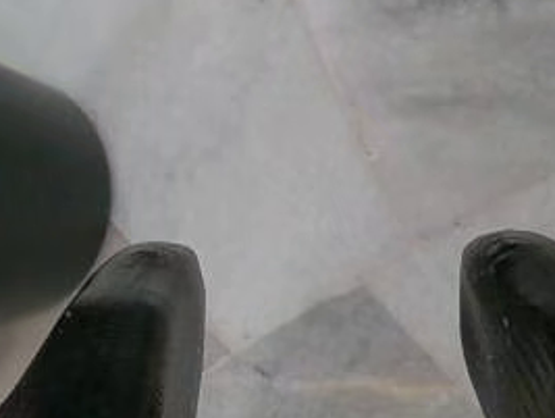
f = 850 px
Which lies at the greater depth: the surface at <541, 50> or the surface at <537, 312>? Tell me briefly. I think the surface at <541, 50>.
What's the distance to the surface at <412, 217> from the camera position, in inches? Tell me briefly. 26.2 inches from the camera.
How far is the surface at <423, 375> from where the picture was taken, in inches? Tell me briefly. Looks like 26.0 inches.
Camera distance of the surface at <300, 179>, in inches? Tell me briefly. Looks like 27.4 inches.
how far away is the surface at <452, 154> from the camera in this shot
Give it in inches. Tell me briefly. Roughly 25.8 inches.
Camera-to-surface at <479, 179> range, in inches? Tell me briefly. 25.6 inches from the camera.
